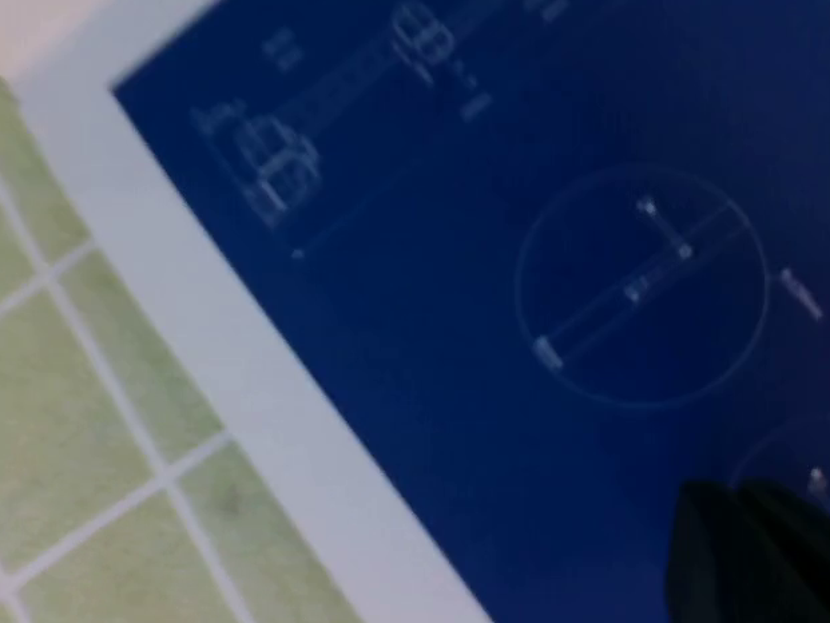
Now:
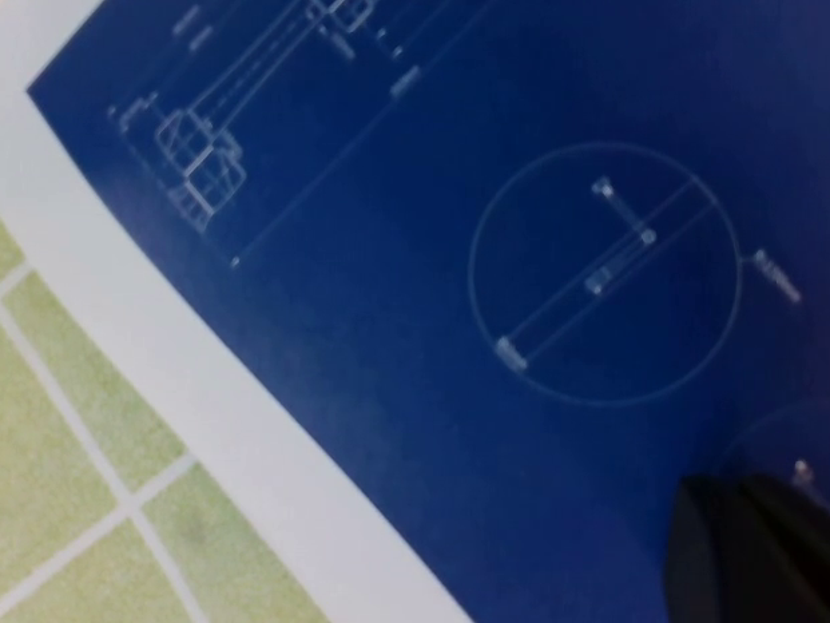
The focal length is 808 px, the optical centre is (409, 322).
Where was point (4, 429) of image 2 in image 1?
[45, 401]
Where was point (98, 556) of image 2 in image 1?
[129, 526]
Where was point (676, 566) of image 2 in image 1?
on the gripper
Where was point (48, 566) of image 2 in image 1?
[78, 534]
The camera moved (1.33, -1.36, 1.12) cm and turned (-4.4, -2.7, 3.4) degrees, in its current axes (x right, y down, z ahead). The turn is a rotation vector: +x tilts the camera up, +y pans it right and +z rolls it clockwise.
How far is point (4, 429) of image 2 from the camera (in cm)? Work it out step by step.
Same point in image 1: (45, 401)
Lens distortion: small
Corrected for the turn = (45, 401) rotated by (4.4, 2.7, -3.4) degrees = (95, 358)
Shift in x = 95 − 4 = 91 px
Pixels from centre = 95 − 409 = -314 px
Depth = (focal length × move right − pixels from centre × move ahead) / shift = (808 × 1.33 − (-314) × 1.12) / 91 = (1074.64 − (-351.68)) / 91 = 1426.32 / 91 = 15.7 cm
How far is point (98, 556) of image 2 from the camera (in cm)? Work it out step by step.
Same point in image 1: (129, 526)
Lens distortion: small
Corrected for the turn = (129, 526) rotated by (4.4, 2.7, -3.4) degrees = (186, 473)
Shift in x = 186 − 98 = 88 px
Pixels from centre = 186 − 409 = -223 px
Depth = (focal length × move right − pixels from centre × move ahead) / shift = (808 × 1.33 − (-223) × 1.12) / 88 = (1074.64 − (-249.76)) / 88 = 1324.4 / 88 = 15.1 cm
